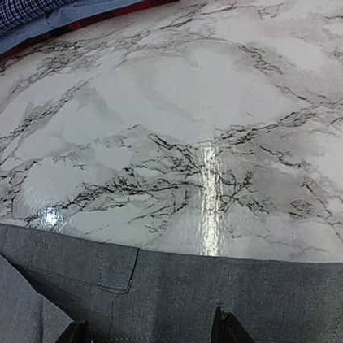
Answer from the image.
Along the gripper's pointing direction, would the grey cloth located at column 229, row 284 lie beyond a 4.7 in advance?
no
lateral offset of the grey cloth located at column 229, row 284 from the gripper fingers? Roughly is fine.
2 in to the right, roughly.
